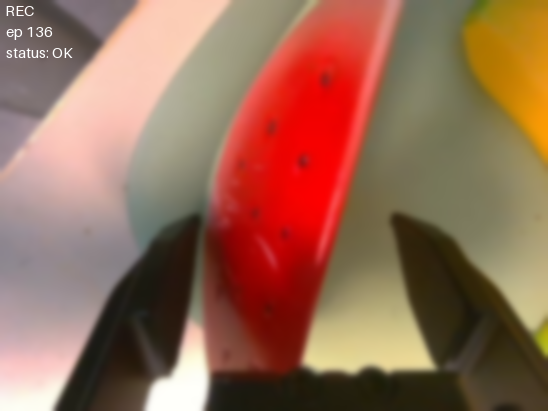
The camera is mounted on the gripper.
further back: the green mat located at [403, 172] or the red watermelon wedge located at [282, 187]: green mat
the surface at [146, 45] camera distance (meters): 0.115
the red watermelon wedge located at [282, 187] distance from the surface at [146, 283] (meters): 0.043
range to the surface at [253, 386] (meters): 0.061
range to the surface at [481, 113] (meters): 0.130
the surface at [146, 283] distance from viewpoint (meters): 0.085
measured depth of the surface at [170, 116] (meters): 0.122
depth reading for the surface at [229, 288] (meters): 0.109
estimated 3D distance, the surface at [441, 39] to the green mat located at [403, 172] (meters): 0.050
